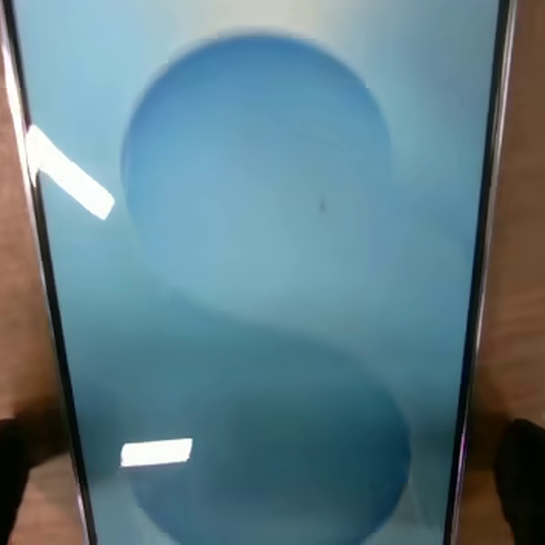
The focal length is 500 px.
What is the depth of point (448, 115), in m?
0.078
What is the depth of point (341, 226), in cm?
8.2
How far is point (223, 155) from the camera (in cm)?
7.9
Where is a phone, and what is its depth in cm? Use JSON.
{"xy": [258, 125], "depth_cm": 7.7}
